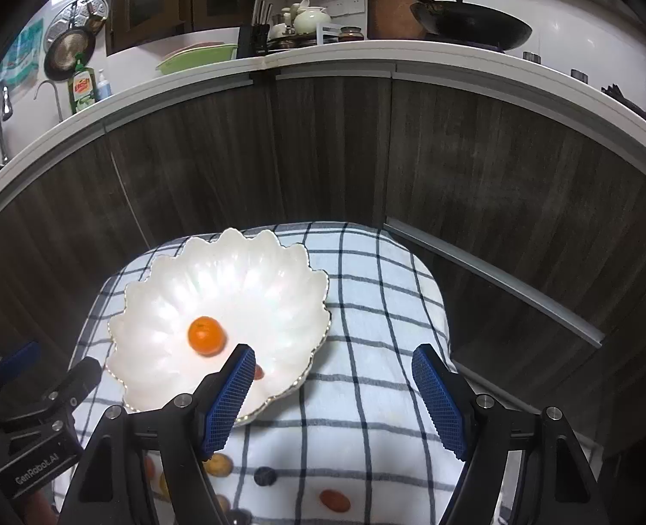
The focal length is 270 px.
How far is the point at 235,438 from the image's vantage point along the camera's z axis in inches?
8.53

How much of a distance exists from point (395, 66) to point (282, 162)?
454 millimetres

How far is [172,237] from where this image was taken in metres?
0.614

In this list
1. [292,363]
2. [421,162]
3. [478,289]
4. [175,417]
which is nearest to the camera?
[175,417]

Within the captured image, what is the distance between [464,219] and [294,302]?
13.74 inches

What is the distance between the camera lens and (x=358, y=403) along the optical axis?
0.241 m

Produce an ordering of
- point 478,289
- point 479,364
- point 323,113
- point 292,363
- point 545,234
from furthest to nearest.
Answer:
1. point 479,364
2. point 323,113
3. point 478,289
4. point 545,234
5. point 292,363

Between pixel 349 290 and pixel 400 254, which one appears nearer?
pixel 349 290

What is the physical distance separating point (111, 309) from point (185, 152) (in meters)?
0.397

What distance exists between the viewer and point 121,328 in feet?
0.842

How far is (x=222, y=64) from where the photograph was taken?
46.6 cm

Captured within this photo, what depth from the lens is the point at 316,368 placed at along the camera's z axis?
0.278 m

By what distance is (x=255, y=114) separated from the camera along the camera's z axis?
630 mm

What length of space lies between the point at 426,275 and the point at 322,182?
0.405 metres

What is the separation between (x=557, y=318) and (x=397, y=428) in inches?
16.63

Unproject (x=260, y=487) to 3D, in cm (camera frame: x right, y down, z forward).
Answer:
(-6.1, 20.9, 17.6)

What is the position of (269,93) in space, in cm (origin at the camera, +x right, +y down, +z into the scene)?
(-15.0, -46.8, 61.6)

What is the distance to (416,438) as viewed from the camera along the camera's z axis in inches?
7.95

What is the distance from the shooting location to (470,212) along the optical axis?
42.7cm

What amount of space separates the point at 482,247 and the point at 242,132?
642mm

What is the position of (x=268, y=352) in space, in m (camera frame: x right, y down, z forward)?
(-0.064, 0.104, 0.290)

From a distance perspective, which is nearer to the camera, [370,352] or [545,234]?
[370,352]
